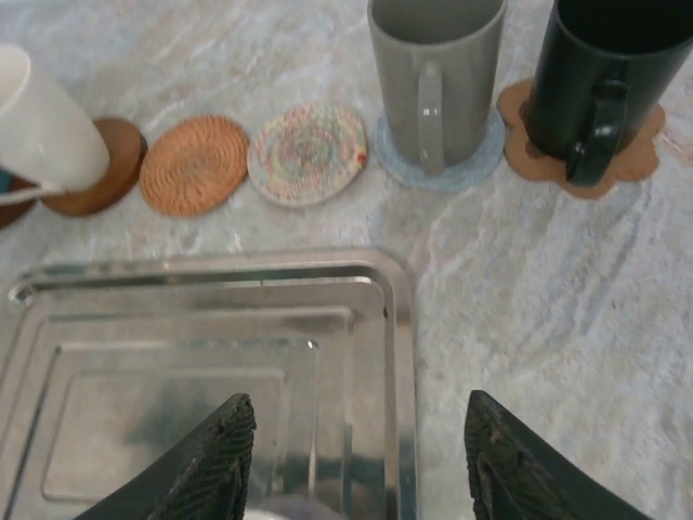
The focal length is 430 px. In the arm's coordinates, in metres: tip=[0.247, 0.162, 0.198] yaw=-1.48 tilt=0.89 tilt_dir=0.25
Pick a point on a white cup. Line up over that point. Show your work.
White cup: at (54, 148)
Spot straight below the gripper: (415, 437)
Offset right in the image ≈ -0.263 m
Offset up in the image ≈ 0.207 m
Image right, in the arm's axes = (cos(yaw), sin(yaw)) = (cos(-1.48), sin(-1.48)) = (0.091, -0.996)
Image up, in the arm's axes = (-sin(yaw), cos(yaw)) = (0.996, 0.091)
Move = offset right × image right + offset up × image up = -0.263 × (0.091, -0.996) + 0.207 × (0.996, 0.091) = (0.182, 0.281) m
Target = tip + move = (0.247, 0.162) + (0.182, 0.281) = (0.429, 0.443) m
Distance to move = √(0.182² + 0.281²) = 0.335 m
Already lined up (within 0.02 m)? 0.335 ≥ 0.02, so no
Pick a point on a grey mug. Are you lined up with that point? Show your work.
Grey mug: at (436, 48)
Spot straight below the gripper: (415, 437)
Offset right in the image ≈ 0.031 m
Offset up in the image ≈ 0.190 m
Image right, in the arm's axes = (cos(yaw), sin(yaw)) = (cos(-1.48), sin(-1.48)) = (0.091, -0.996)
Image up, in the arm's axes = (-sin(yaw), cos(yaw)) = (0.996, 0.091)
Move = offset right × image right + offset up × image up = 0.031 × (0.091, -0.996) + 0.190 × (0.996, 0.091) = (0.192, -0.014) m
Target = tip + move = (0.247, 0.162) + (0.192, -0.014) = (0.439, 0.148) m
Distance to move = √(0.192² + (-0.014)²) = 0.193 m
Lined up (within 0.02 m)? 0.193 ≥ 0.02, so no
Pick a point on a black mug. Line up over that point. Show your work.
Black mug: at (612, 56)
Spot straight below the gripper: (415, 437)
Offset right in the image ≈ 0.123 m
Offset up in the image ≈ 0.186 m
Image right, in the arm's axes = (cos(yaw), sin(yaw)) = (cos(-1.48), sin(-1.48)) = (0.091, -0.996)
Image up, in the arm's axes = (-sin(yaw), cos(yaw)) = (0.996, 0.091)
Move = offset right × image right + offset up × image up = 0.123 × (0.091, -0.996) + 0.186 × (0.996, 0.091) = (0.196, -0.106) m
Target = tip + move = (0.247, 0.162) + (0.196, -0.106) = (0.443, 0.056) m
Distance to move = √(0.196² + (-0.106)²) = 0.223 m
Already lined up (within 0.02 m)? 0.223 ≥ 0.02, so no
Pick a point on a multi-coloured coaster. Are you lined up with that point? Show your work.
Multi-coloured coaster: at (309, 152)
Spot straight below the gripper: (415, 437)
Offset right in the image ≈ -0.076 m
Offset up in the image ≈ 0.223 m
Image right, in the arm's axes = (cos(yaw), sin(yaw)) = (cos(-1.48), sin(-1.48)) = (0.091, -0.996)
Image up, in the arm's axes = (-sin(yaw), cos(yaw)) = (0.996, 0.091)
Move = offset right × image right + offset up × image up = -0.076 × (0.091, -0.996) + 0.223 × (0.996, 0.091) = (0.215, 0.096) m
Target = tip + move = (0.247, 0.162) + (0.215, 0.096) = (0.462, 0.258) m
Distance to move = √(0.215² + 0.096²) = 0.235 m
Lined up (within 0.02 m)? 0.235 ≥ 0.02, so no
